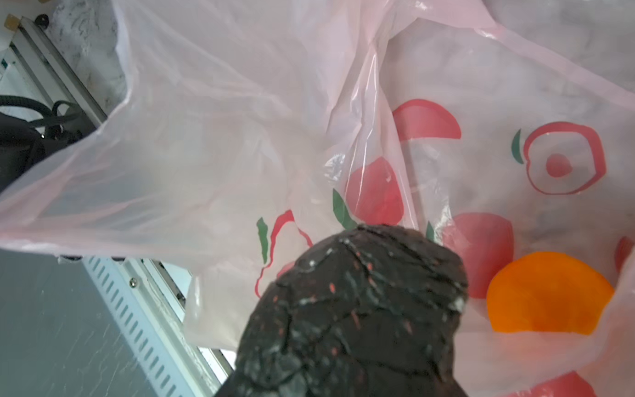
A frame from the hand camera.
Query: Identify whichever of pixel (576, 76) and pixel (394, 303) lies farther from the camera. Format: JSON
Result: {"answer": "pixel (576, 76)"}
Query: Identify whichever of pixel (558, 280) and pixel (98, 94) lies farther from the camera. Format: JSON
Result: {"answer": "pixel (98, 94)"}
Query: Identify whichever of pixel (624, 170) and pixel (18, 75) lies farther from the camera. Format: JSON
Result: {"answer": "pixel (18, 75)"}
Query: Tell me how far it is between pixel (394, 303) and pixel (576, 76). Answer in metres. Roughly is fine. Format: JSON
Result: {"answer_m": 0.21}
